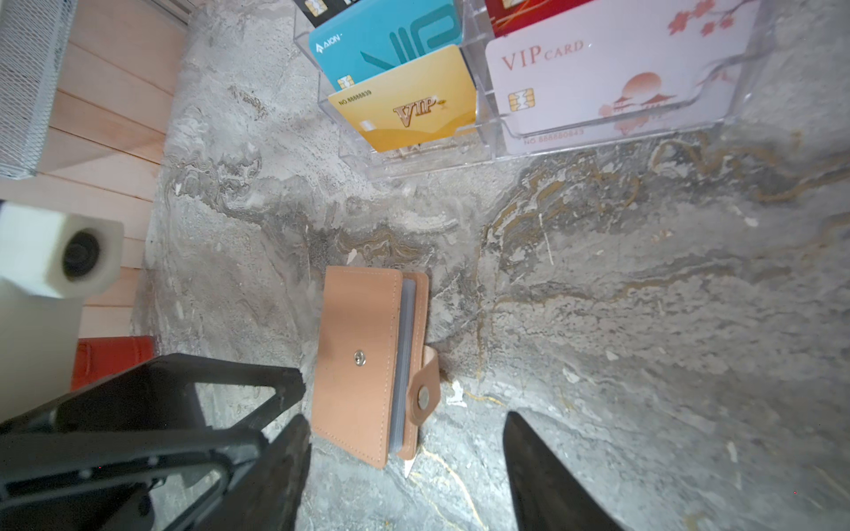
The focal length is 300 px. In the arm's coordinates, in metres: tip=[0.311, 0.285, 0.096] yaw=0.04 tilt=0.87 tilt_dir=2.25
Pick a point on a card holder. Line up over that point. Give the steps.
Card holder: pixel (358, 328)
Where the gripper would land: (489, 386)
Error right in the image ≈ -0.072 m
Error up in the image ≈ 0.029 m
Image right, in the arm's axes = (cos(yaw), sin(yaw)) = (cos(0.04), sin(0.04)) = (0.999, 0.040)
Image up, in the arm's axes = (-sin(yaw), cos(yaw)) = (-0.040, 0.999)
Move = error right × image right + error up × image up = -0.072 × (0.999, 0.040) + 0.029 × (-0.040, 0.999) = (-0.073, 0.026) m
Target = tip + move = (0.311, 0.285) + (-0.073, 0.026) = (0.238, 0.311) m
Distance to move = √((-0.073)² + 0.026²) = 0.077 m
Lined up before moving (within 0.02 m)? 0.077 ≥ 0.02, so no
